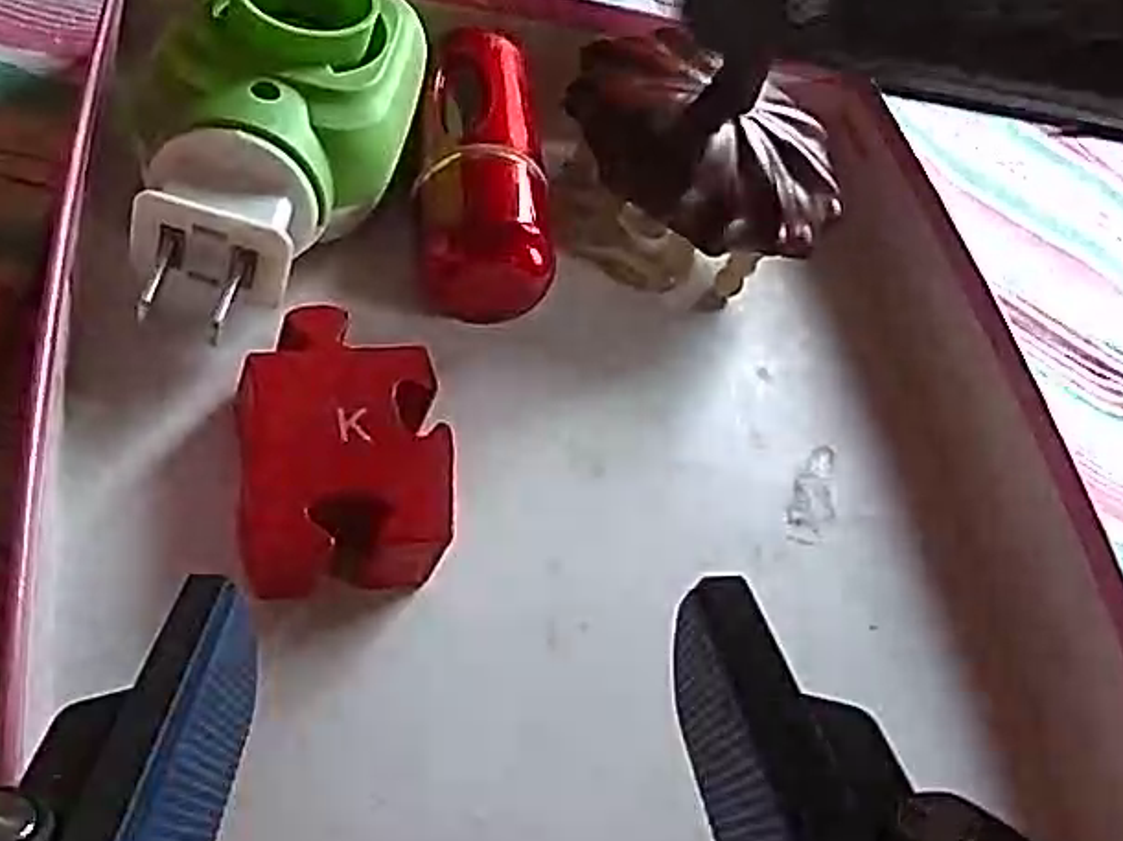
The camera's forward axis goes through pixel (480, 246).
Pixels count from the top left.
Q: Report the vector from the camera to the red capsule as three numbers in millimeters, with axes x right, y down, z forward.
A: (3, -19, 206)
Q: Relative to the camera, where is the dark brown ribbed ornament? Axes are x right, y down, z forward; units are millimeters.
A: (51, -28, 219)
